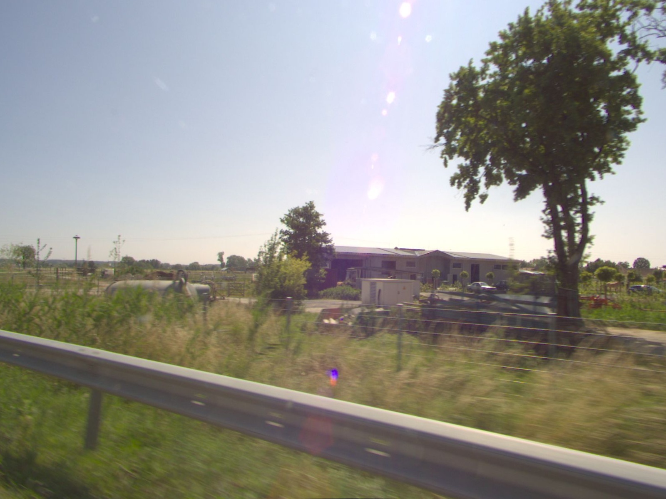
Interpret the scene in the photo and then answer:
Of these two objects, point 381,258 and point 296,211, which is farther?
point 381,258

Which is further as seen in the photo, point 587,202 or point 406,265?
point 406,265

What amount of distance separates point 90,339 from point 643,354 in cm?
1504

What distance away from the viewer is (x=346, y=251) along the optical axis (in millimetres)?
66888

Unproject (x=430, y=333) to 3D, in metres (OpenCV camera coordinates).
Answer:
(3.52, 2.90, 14.51)

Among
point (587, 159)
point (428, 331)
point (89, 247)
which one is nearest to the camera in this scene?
point (89, 247)

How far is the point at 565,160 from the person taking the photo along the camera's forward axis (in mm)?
18579

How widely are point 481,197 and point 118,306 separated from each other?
2452 cm

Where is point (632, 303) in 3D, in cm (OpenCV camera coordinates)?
(2136, 367, 2812)

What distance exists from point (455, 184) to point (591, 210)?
7.53 metres

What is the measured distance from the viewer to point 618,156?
772 inches

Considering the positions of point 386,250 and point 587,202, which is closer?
point 587,202

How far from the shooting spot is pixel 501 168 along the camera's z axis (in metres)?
26.8

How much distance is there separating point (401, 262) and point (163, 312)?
64880mm

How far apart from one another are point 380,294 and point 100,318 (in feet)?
70.6

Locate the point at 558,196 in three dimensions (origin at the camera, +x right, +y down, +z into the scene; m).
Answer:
(10.67, -2.42, 18.87)

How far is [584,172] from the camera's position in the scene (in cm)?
1872

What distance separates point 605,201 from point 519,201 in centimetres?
384

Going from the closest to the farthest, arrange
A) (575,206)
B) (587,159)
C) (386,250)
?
(587,159)
(575,206)
(386,250)

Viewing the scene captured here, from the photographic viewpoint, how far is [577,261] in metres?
19.7

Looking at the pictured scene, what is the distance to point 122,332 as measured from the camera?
736cm

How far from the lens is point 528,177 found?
22.3m

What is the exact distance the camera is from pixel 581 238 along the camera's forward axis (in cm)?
1995
